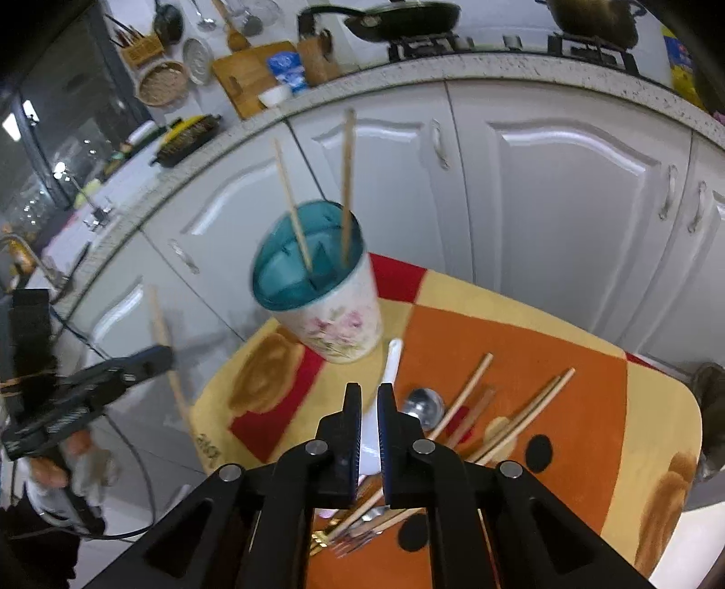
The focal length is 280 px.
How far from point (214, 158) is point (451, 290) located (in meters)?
0.572

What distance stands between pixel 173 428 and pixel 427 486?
823mm

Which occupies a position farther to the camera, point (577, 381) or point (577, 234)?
point (577, 234)

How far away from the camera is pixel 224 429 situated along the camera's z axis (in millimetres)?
308

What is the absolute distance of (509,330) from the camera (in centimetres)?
27.0

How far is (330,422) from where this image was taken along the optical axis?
9.3 centimetres

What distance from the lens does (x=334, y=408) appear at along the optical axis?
284mm

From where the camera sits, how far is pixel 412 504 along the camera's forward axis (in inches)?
2.64

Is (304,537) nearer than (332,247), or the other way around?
(304,537)

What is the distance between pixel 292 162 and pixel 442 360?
0.676 meters

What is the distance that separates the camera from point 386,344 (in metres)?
0.314

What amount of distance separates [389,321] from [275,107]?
2.058 ft

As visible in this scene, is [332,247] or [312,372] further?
[312,372]

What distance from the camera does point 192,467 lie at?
687mm

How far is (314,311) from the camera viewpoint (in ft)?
0.752

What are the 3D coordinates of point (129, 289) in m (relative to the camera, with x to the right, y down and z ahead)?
(-0.513, -0.070, 0.444)

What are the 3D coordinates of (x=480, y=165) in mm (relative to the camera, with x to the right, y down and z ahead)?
(219, -297, 439)

